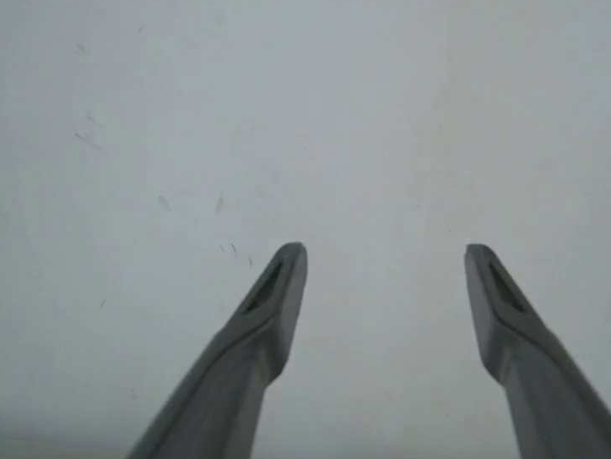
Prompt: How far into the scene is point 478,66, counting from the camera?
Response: ~15.1 inches.

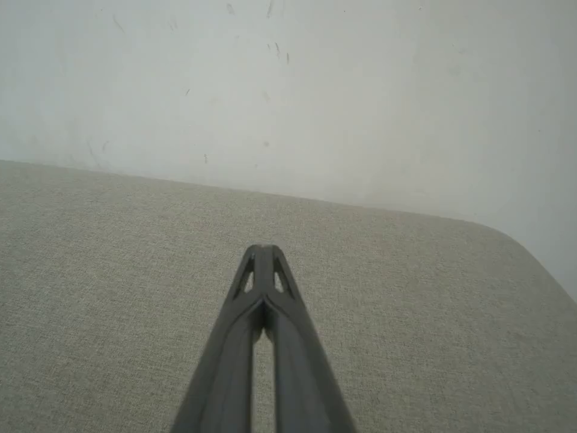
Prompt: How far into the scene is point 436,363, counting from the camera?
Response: ~10.2 inches.

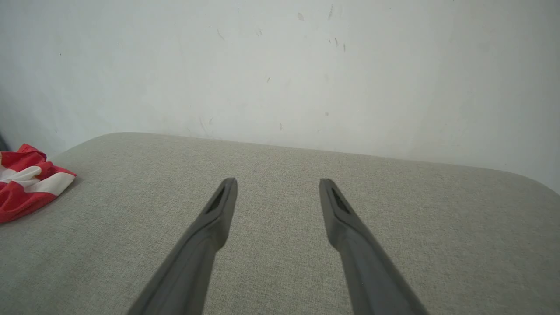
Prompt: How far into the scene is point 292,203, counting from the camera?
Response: ~12.0 inches.

